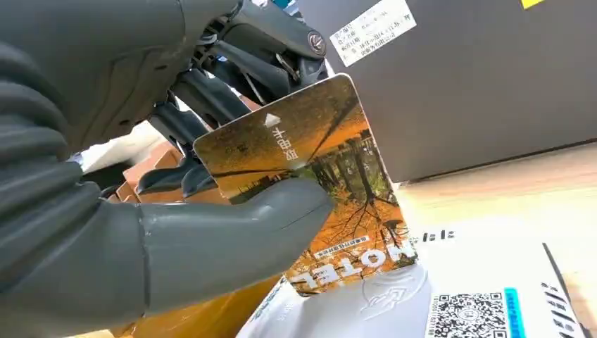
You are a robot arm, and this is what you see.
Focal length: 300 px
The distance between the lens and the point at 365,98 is 27.5 cm.
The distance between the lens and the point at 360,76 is 26.6 cm.
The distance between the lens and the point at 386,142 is 29.1 cm.
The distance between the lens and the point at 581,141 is 22.4 cm.
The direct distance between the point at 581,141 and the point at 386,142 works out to 14.5 cm.
